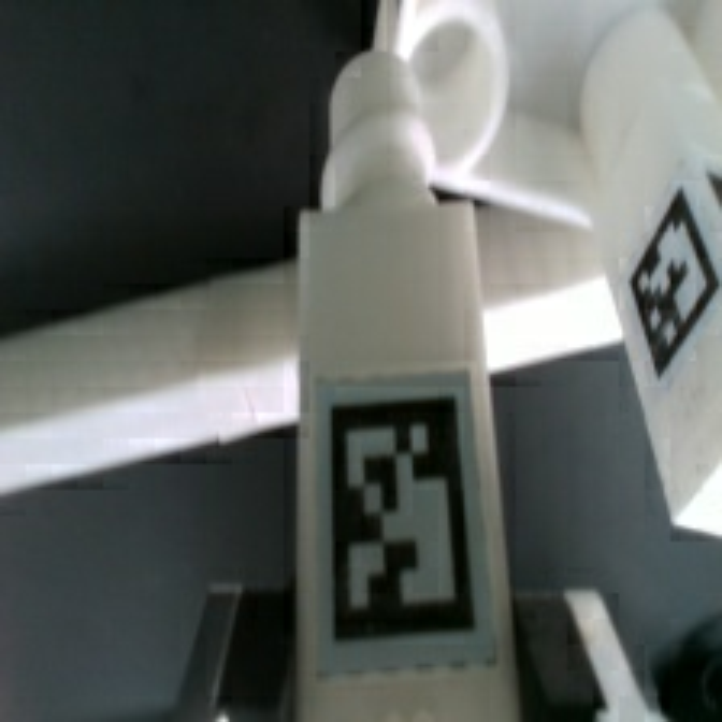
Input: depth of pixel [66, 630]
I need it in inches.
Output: Its depth is about 12.4 inches.
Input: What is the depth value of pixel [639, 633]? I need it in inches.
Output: 13.8 inches, roughly.
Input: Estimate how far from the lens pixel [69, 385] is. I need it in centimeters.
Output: It's about 18.9 centimeters away.
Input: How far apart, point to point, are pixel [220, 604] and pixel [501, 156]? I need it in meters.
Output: Roughly 0.114 meters.
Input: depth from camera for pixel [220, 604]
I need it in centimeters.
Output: The camera is 8.0 centimeters from pixel [220, 604].
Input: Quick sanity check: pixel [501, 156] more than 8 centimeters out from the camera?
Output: Yes.
